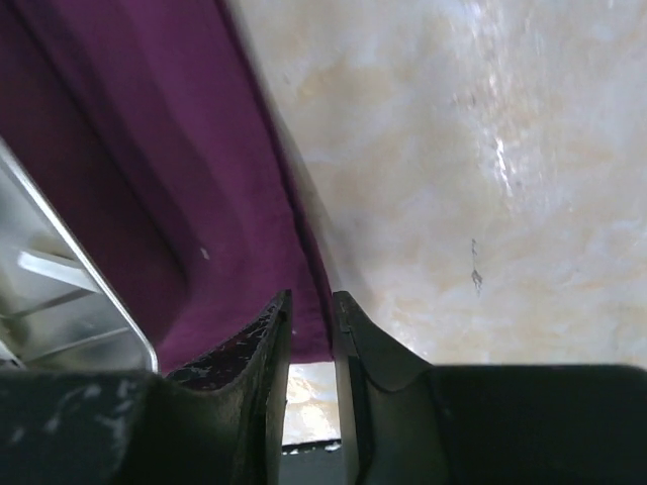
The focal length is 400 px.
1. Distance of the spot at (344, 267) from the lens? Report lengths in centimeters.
16.5 cm
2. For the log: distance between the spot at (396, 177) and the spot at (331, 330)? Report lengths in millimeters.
73 mm
